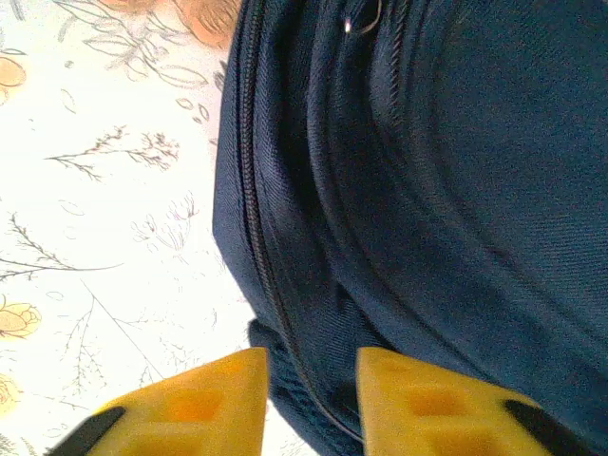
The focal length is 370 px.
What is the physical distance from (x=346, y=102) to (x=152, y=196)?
9.6 centimetres

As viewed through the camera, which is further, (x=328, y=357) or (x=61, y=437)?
(x=61, y=437)

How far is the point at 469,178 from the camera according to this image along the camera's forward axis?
0.481ft

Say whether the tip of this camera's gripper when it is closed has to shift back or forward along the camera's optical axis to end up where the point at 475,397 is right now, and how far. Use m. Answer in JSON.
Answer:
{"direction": "back", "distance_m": 0.028}

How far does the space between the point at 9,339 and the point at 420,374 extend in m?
0.186

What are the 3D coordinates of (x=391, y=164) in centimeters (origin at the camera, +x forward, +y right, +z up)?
(15.2, 3.5, 2.6)

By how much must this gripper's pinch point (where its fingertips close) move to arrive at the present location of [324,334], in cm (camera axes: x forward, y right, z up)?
(5.9, 0.5, -1.0)

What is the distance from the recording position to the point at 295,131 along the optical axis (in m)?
0.142

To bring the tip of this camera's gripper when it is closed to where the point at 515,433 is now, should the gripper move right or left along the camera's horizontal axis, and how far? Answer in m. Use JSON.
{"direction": "right", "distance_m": 0.029}

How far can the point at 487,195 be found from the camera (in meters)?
0.145

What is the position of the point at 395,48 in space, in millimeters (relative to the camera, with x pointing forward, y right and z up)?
(143, 34, 70)

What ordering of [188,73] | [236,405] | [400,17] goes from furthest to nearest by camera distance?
1. [188,73]
2. [400,17]
3. [236,405]

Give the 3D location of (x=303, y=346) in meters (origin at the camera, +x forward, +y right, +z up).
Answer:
(0.150, -0.002, -0.048)

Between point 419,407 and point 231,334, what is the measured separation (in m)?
0.132

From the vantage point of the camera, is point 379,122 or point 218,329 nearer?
point 379,122

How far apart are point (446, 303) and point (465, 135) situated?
70mm

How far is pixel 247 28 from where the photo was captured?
130mm

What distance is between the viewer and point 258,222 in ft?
0.449

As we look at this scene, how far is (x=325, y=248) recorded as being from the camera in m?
0.150

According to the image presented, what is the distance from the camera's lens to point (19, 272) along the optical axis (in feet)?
0.537

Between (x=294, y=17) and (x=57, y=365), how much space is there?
18.7cm

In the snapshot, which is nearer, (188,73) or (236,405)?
(236,405)

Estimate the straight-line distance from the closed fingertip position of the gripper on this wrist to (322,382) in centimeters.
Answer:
6.8

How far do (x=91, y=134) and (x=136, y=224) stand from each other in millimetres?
43

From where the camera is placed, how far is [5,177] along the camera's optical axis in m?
0.156

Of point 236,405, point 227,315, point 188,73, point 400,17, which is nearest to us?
point 236,405

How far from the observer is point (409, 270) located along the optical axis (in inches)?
6.11
